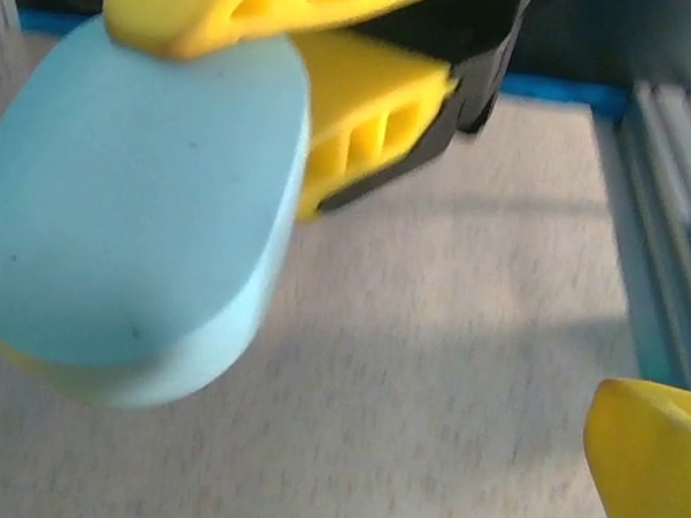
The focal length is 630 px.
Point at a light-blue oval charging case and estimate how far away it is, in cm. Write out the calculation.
Position in the image: (123, 217)
Edges: (78, 392), (161, 60)
Span in the image = √((161 − 78)² + (392 − 60)²) = 342 px
Actual span ≈ 4.2 cm
Distance from the camera = focal length × actual span / span in the image = 630 × 4.2 / 342 = 7.7 cm
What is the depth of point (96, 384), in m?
0.07
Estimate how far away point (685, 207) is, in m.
0.45
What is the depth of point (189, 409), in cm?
32.1
